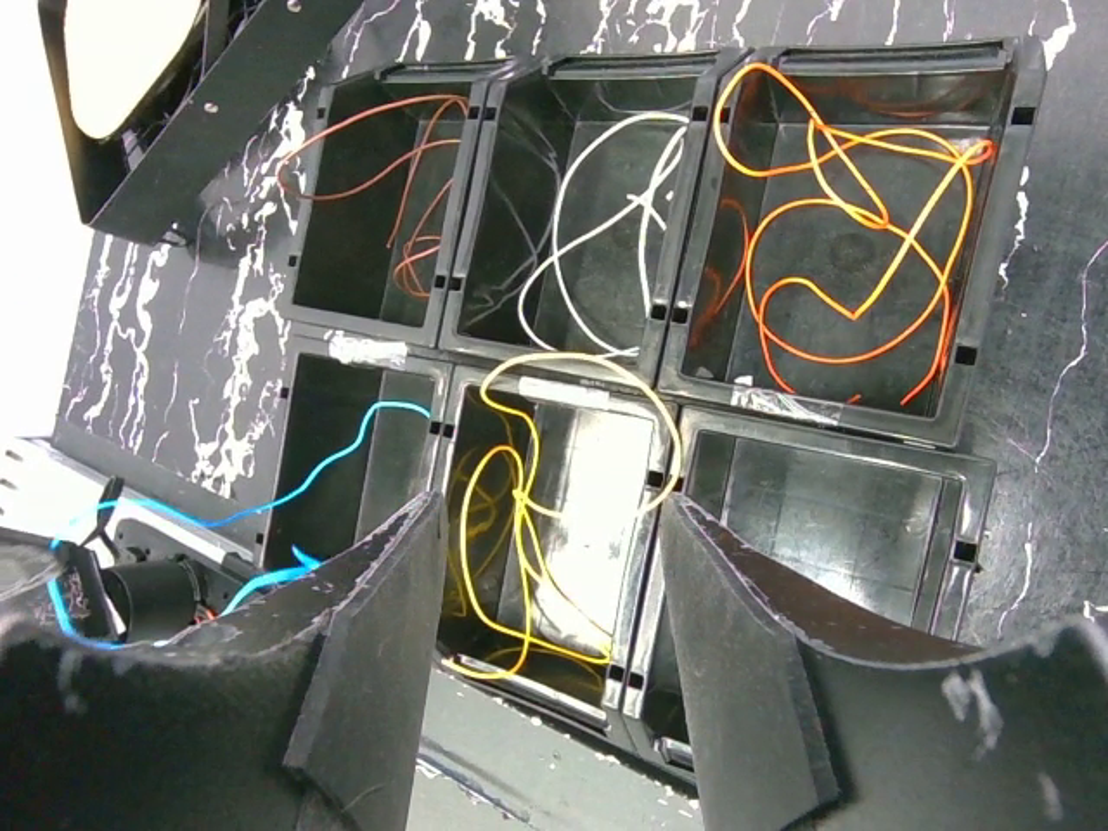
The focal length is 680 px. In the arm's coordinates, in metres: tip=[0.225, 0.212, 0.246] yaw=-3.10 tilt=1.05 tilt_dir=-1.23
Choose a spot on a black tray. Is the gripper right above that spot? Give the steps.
Black tray: pixel (966, 90)
Where the gripper would land: (760, 500)
Gap right in the picture: about 0.102 m
Gap up in the picture: about 0.178 m
Picture right, in the arm's axes = (cos(yaw), sin(yaw)) = (cos(-3.10), sin(-3.10)) = (-0.999, -0.042)
Picture up, in the arm's axes = (-sin(yaw), cos(yaw)) = (0.042, -0.999)
Move = gap right * picture right + gap up * picture up = 0.102 * (-0.999, -0.042) + 0.178 * (0.042, -0.999) = (-0.094, -0.182) m
Goal = tip + move = (0.225, 0.212) + (-0.094, -0.182) = (0.131, 0.030) m
Distance to move = sqrt((-0.094)^2 + (-0.182)^2) = 0.205 m
Lined up (within 0.02 m)? 0.205 >= 0.02, so no
